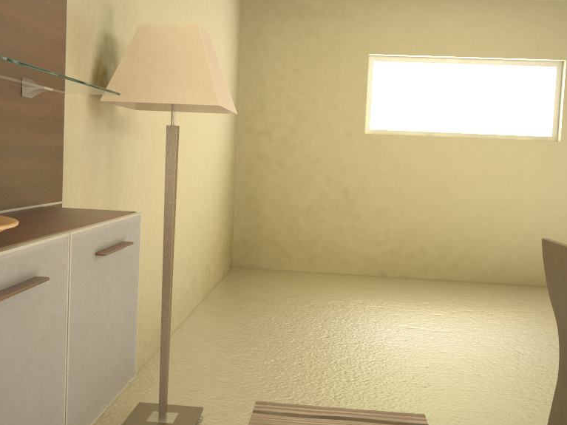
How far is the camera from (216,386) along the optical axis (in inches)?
139

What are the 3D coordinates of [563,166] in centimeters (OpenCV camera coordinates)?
(293, -48, 691)

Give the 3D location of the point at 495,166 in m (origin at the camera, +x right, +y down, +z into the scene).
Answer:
(2.24, -0.48, 6.95)

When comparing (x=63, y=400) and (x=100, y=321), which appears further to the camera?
(x=100, y=321)

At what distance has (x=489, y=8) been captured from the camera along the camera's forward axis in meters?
6.83

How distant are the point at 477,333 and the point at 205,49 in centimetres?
326

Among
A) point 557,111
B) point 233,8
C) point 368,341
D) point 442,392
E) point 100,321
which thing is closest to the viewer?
point 100,321

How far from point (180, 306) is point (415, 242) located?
322 cm

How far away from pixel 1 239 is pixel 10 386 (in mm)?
311

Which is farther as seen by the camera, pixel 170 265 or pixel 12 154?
pixel 170 265

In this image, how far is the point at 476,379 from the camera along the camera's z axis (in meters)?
3.88

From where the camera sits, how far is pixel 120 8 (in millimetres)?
3038

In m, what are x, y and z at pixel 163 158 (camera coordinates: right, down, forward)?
(-0.73, -0.33, 3.97)

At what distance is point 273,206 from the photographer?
7151 mm

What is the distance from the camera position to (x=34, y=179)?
7.07 feet

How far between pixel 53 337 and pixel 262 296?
4333mm

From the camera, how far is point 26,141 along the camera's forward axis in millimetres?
2083

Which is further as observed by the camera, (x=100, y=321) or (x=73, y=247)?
(x=100, y=321)

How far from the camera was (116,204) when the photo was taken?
3138mm

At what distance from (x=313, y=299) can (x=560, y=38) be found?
3791 mm

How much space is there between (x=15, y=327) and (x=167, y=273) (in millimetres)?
1582

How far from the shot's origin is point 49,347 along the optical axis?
5.00 ft

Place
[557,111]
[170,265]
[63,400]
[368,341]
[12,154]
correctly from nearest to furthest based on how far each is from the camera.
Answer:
[63,400] < [12,154] < [170,265] < [368,341] < [557,111]
